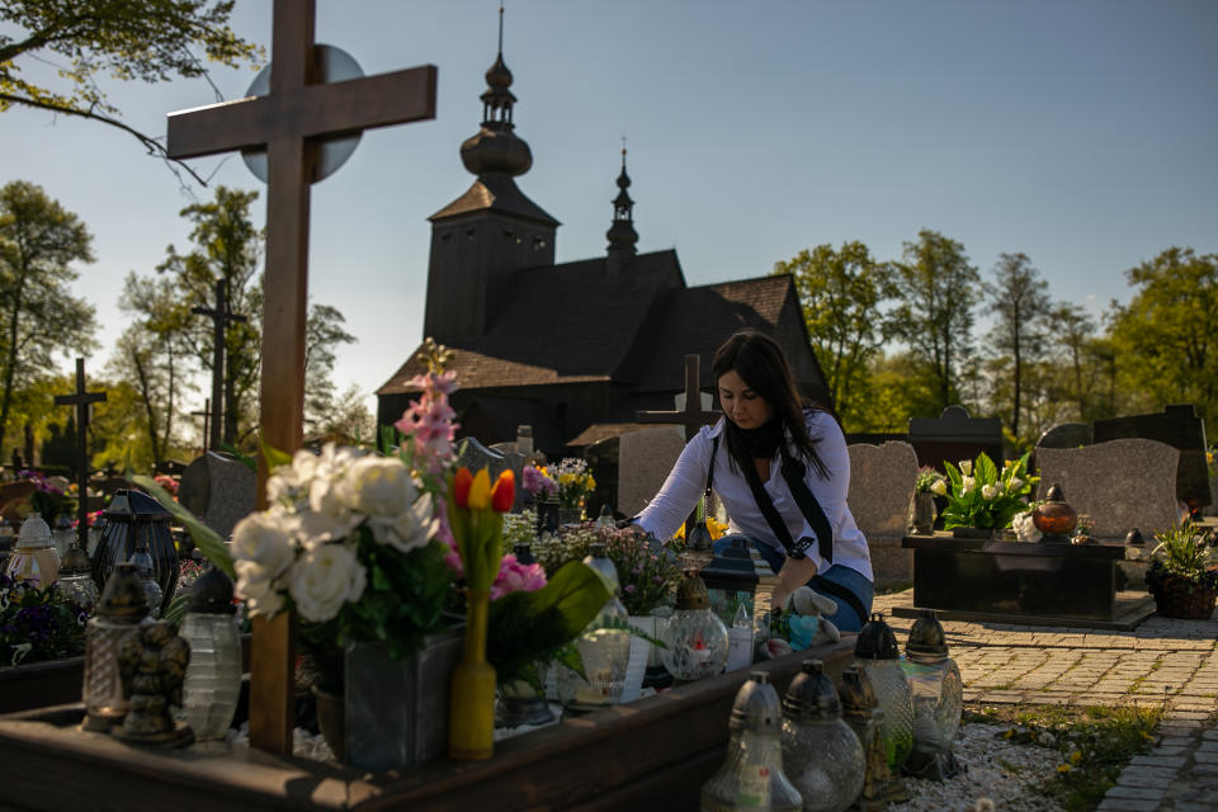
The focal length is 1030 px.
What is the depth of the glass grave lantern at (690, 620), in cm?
325.4
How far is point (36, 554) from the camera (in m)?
5.105
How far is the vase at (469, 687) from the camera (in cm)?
222.1
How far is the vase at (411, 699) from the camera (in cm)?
218.6
